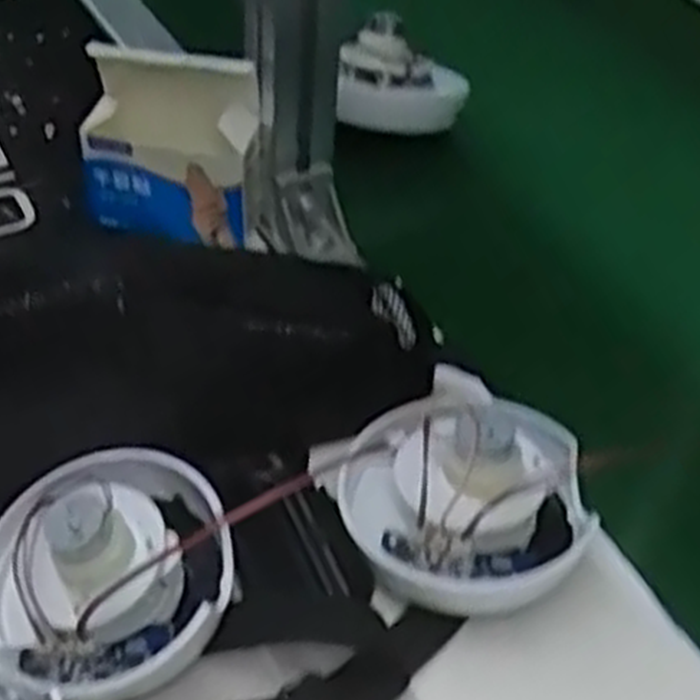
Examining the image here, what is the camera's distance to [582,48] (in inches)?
36.23

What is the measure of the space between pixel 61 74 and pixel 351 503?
457mm

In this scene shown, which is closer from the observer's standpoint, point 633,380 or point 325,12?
point 325,12

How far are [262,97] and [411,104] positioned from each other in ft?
0.50

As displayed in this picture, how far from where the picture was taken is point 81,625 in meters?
0.41

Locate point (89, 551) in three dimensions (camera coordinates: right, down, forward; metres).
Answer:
(-0.099, 0.076, 0.414)

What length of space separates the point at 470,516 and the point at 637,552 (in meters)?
0.81

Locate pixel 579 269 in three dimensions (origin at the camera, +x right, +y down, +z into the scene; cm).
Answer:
(20.9, -7.2, 105.9)

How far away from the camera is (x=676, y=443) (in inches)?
46.21

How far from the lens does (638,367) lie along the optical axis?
3.707 ft

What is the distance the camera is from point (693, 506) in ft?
3.92

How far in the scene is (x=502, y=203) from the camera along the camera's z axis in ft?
3.25

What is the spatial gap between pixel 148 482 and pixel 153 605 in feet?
0.19

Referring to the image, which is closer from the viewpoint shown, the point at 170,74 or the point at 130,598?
the point at 130,598

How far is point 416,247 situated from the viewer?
98.5 cm

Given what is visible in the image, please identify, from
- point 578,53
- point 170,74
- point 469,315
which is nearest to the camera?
point 170,74

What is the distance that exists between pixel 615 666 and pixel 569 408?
72.1 centimetres

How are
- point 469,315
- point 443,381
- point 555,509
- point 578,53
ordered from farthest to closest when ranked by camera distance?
point 469,315 > point 578,53 > point 443,381 > point 555,509

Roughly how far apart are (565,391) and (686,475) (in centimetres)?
16.7

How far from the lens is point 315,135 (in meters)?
0.63

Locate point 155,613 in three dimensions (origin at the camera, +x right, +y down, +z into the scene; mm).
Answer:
(-77, 104, 433)

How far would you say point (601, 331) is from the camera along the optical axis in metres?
1.10

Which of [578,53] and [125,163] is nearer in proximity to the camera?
[125,163]
